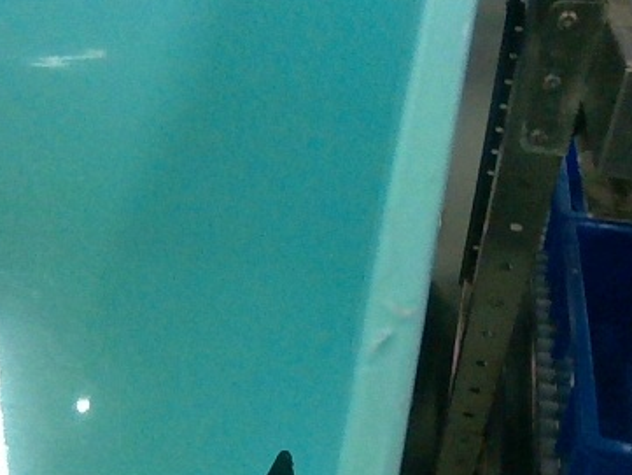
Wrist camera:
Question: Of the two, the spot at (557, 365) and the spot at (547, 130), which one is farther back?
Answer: spot at (557, 365)

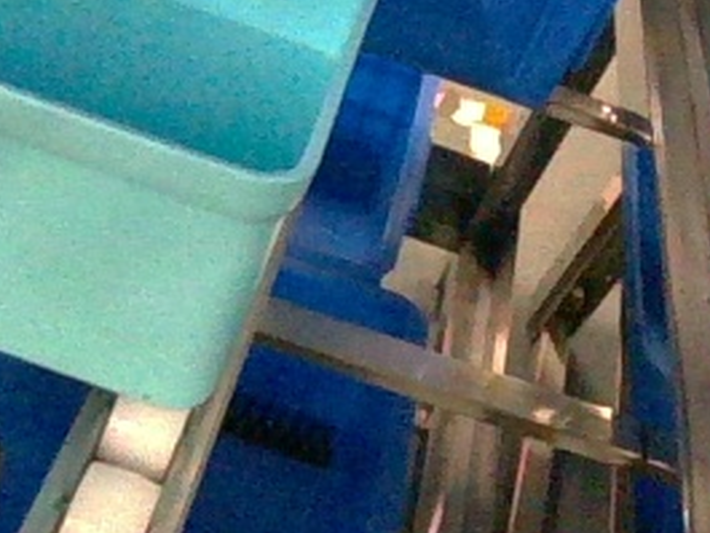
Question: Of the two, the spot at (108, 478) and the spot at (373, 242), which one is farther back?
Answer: spot at (373, 242)

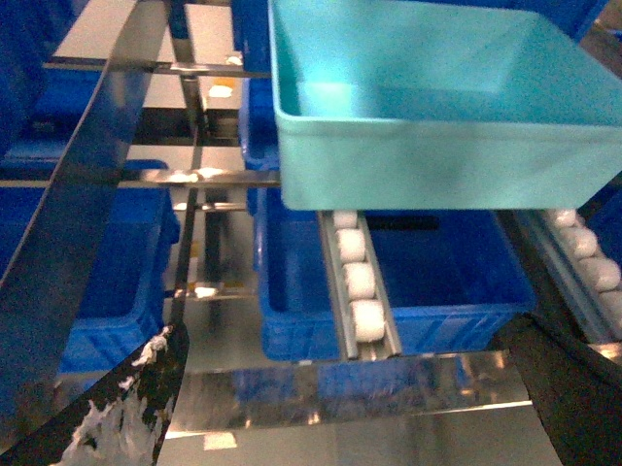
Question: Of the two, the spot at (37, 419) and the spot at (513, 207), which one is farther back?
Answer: spot at (513, 207)

